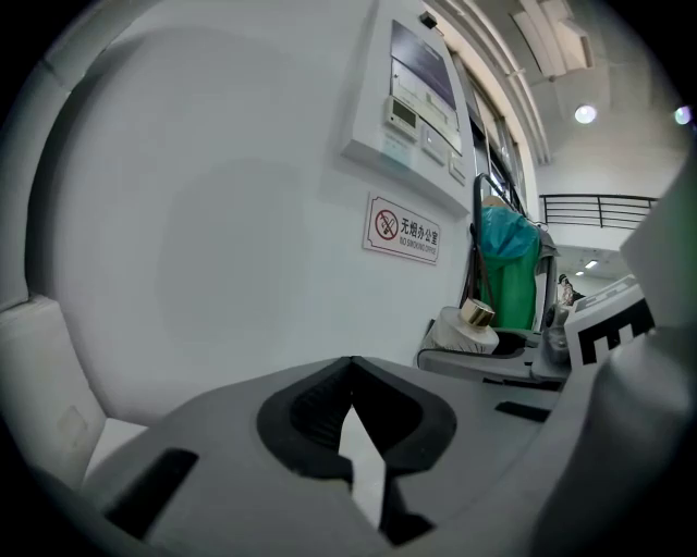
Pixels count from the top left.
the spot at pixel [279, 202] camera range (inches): 9
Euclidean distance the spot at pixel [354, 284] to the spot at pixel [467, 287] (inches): 16
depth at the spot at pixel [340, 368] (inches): 4
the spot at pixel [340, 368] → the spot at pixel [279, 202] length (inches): 10
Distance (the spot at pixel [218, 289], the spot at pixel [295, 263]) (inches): 5
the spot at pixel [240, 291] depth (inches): 9
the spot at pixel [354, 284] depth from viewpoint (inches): 13
